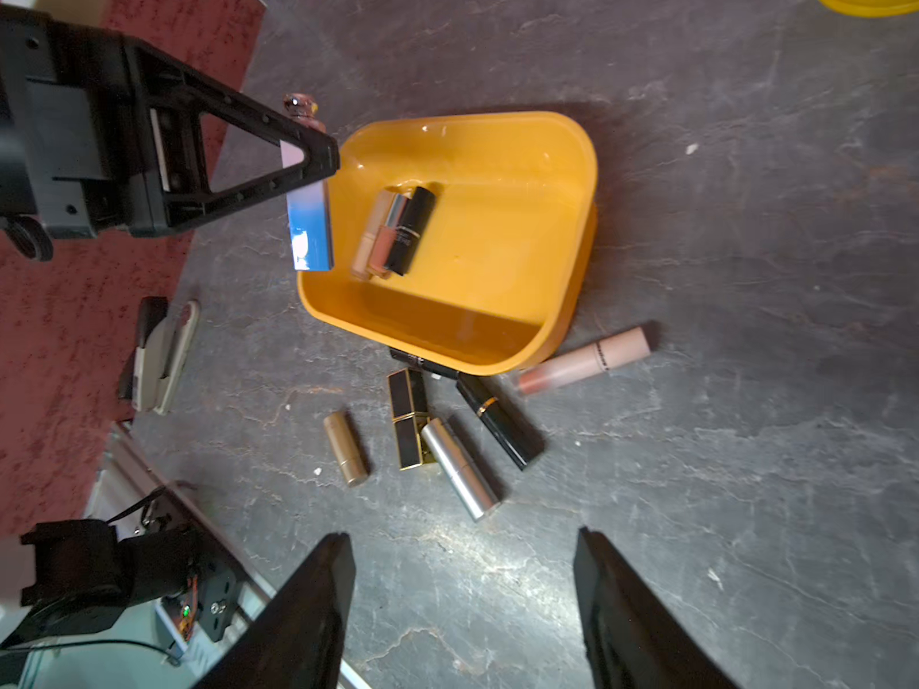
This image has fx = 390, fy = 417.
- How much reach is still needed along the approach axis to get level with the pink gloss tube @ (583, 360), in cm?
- 16.1cm
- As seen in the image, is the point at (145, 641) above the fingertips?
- no
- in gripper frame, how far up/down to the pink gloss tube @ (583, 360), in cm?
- down: 4.0cm
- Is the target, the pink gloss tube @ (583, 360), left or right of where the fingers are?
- right
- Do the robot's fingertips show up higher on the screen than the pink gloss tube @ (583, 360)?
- no
